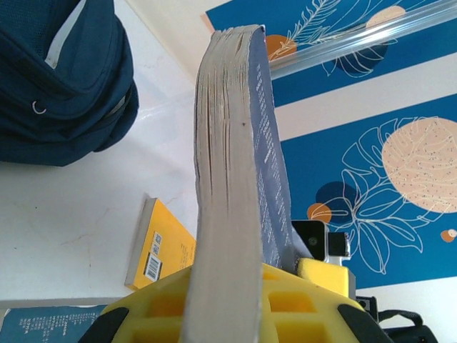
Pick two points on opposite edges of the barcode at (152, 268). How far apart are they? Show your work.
Actual span ≈ 3.2 cm
Edges: (150, 279), (156, 257)
Span in the image = √((156 − 150)² + (279 − 257)²) = 23 px
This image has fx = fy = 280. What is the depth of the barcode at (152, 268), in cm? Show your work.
Distance from the camera = focal length × actual span / span in the image = 280 × 3.2 / 23 = 39.0 cm
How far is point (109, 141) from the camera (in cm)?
33.1
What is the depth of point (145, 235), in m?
0.408
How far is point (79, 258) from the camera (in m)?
0.307
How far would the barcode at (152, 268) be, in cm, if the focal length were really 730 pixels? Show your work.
Distance from the camera = focal length × actual span / span in the image = 730 × 3.2 / 23 = 101.6 cm
